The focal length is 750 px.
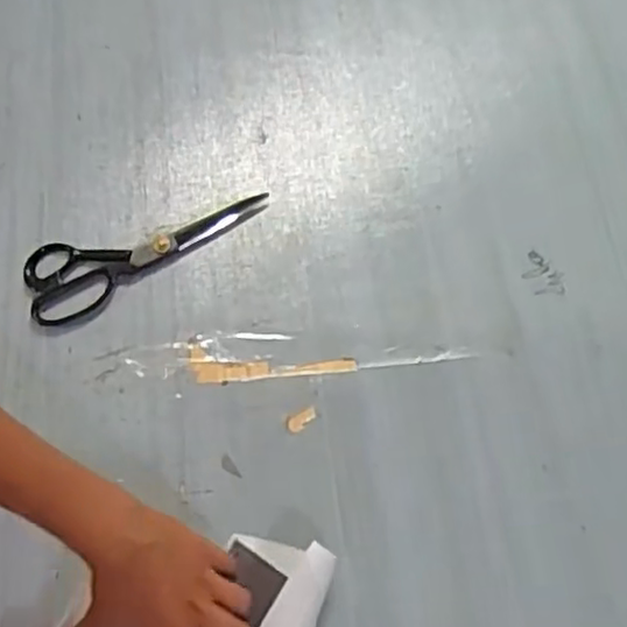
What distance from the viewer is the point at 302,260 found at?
0.74m

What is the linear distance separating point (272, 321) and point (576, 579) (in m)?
0.34

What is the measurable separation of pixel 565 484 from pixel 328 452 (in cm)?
21.0

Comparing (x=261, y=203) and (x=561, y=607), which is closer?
(x=561, y=607)

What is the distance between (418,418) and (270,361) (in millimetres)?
143

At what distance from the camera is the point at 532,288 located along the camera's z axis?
0.76 metres

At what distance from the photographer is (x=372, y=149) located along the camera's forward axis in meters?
0.80

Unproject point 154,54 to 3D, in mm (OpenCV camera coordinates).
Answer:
(-173, -282, 784)

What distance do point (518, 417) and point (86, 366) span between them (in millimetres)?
392

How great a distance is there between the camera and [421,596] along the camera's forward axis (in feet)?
2.21

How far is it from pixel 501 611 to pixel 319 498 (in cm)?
17.5

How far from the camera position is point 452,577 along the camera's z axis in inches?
26.67

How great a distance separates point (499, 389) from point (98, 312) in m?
0.38

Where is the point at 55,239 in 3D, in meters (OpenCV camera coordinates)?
(-0.248, -0.072, 0.700)

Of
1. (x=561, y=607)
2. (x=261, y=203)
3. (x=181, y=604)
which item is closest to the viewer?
(x=181, y=604)

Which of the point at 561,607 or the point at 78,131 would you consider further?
the point at 78,131

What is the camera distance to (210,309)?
0.71 m

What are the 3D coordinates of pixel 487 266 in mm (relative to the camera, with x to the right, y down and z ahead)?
(169, -49, 761)

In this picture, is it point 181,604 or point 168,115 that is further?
point 168,115

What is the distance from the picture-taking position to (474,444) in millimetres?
700

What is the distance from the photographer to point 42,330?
67.6 centimetres

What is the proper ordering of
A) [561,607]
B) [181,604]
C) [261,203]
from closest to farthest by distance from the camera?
[181,604]
[561,607]
[261,203]

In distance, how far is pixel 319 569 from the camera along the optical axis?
609 mm
